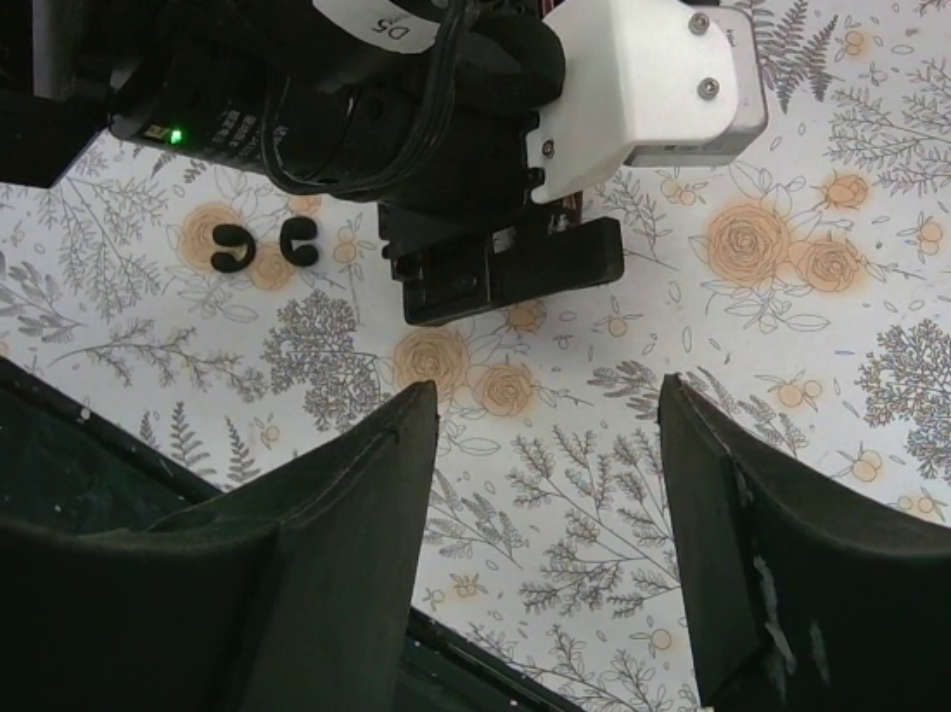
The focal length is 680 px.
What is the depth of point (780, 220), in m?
0.340
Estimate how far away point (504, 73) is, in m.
0.201
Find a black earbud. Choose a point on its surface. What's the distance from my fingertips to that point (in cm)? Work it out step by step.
Where the fingertips would meet: pixel (547, 397), depth ≈ 14.9 cm
Black earbud: pixel (301, 228), depth ≈ 36.1 cm
Ahead = object depth - fingertip depth = 36.1 - 14.9 = 21.2 cm
Right of the fingertips ≈ -13.3 cm
Down from the fingertips ≈ -6.2 cm
Total distance = √(ahead² + right² + down²) = √(21.2² + (-13.3)² + (-6.2)²) = 25.8 cm
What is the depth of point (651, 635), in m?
0.315
